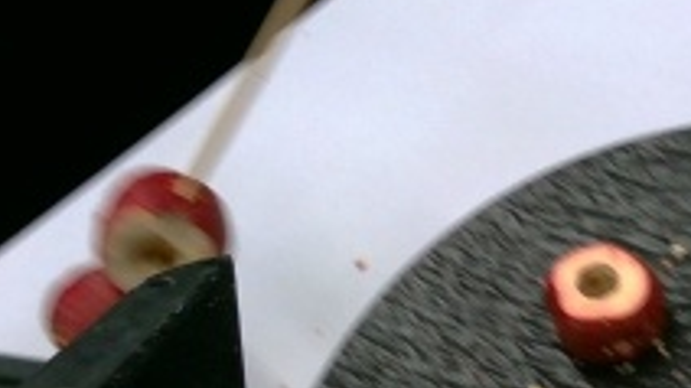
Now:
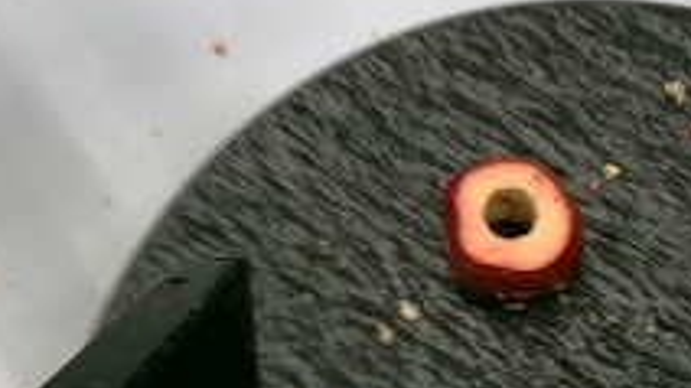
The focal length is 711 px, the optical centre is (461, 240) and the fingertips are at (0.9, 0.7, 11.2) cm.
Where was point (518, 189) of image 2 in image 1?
[600, 263]
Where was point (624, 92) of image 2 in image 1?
[672, 194]
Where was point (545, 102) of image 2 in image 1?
[612, 219]
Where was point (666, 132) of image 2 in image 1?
out of view
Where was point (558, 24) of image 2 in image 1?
[608, 163]
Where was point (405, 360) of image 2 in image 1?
out of view
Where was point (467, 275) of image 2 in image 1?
[576, 340]
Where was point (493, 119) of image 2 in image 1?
[574, 240]
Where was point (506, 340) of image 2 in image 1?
out of view
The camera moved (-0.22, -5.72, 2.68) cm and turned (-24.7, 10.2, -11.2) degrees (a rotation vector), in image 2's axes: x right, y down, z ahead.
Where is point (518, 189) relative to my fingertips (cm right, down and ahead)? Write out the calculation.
Same point in image 1: (600, 263)
Lens distortion: small
With the camera's turn undone = (600, 263) rotated by (24.7, -10.2, 11.2) degrees = (500, -39)
Parallax in y = -39 - 189 = -228 px
Pixels from centre = -39 - 240 = -279 px
Depth = (focal length * move down - pixels from centre * move ahead) / parallax = (711 * (-5.72) - (-279) * 2.68) / (-228) = (-4066.92 - (-747.72)) / (-228) = -3319.2 / (-228) = 14.6 cm
Right of the camera = (x - centre x) * depth / focal length = (518 - 461) * 14.6 / 711 = 1.2 cm
Down from the camera = (y - centre y) * depth / focal length = (189 - 240) * 14.6 / 711 = -1.0 cm
From the fingertips = (right, down, depth) - fingertips = (1.2, -1.0, 14.6) - (0.9, 0.7, 11.2) = (0.3, -1.7, 3.4) cm
Would the fingertips close on that exact spot? no
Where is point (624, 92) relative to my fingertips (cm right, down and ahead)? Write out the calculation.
Same point in image 1: (672, 194)
Lens distortion: small
With the camera's turn undone = (672, 194) rotated by (24.7, -10.2, 11.2) degrees = (592, -99)
Parallax in y = -99 - 92 = -191 px
Pixels from centre = -99 - 240 = -339 px
Depth = (focal length * move down - pixels from centre * move ahead) / parallax = (711 * (-5.72) - (-339) * 2.68) / (-191) = (-4066.92 - (-908.52)) / (-191) = -3158.4 / (-191) = 16.5 cm
Right of the camera = (x - centre x) * depth / focal length = (624 - 461) * 16.5 / 711 = 3.8 cm
Down from the camera = (y - centre y) * depth / focal length = (92 - 240) * 16.5 / 711 = -3.4 cm
From the fingertips = (right, down, depth) - fingertips = (3.8, -3.4, 16.5) - (0.9, 0.7, 11.2) = (2.9, -4.1, 5.3) cm
Would the fingertips close on that exact spot? no
